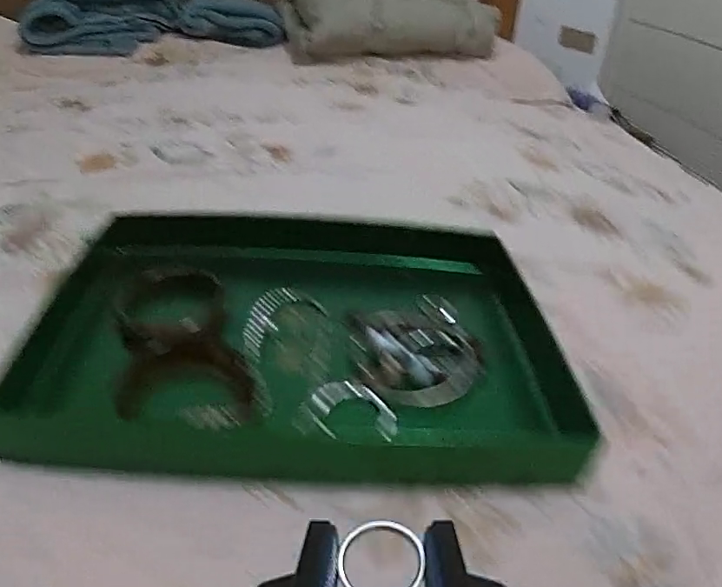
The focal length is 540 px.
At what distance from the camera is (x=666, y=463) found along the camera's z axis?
255 mm

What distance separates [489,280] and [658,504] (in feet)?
0.701

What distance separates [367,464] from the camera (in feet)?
0.729

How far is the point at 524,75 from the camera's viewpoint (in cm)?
129.2

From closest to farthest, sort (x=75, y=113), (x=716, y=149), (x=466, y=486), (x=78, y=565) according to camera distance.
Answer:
(x=78, y=565) < (x=466, y=486) < (x=75, y=113) < (x=716, y=149)

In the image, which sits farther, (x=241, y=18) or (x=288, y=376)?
(x=241, y=18)

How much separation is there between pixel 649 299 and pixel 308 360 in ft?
0.965

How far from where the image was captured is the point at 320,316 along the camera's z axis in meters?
0.338

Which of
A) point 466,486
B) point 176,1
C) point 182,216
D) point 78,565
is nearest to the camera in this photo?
point 78,565

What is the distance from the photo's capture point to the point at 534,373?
0.308 m

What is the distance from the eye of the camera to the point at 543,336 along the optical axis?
0.306 m

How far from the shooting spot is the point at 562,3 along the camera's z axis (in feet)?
5.610

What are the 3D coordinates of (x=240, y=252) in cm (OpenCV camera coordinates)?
(-9.1, -3.3, 39.9)

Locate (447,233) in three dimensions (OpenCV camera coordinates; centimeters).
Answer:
(6.6, -4.7, 40.5)

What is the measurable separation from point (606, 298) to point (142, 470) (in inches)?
13.94

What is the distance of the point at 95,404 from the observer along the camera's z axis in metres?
0.255

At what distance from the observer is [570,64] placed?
1864mm

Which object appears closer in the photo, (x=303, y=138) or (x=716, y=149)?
(x=303, y=138)

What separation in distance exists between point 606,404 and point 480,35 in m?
1.211

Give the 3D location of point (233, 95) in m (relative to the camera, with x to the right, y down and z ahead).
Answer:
(-0.219, -0.351, 0.869)

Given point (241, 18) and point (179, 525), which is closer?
point (179, 525)

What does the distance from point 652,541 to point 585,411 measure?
0.247 feet

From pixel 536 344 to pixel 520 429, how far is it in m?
0.062
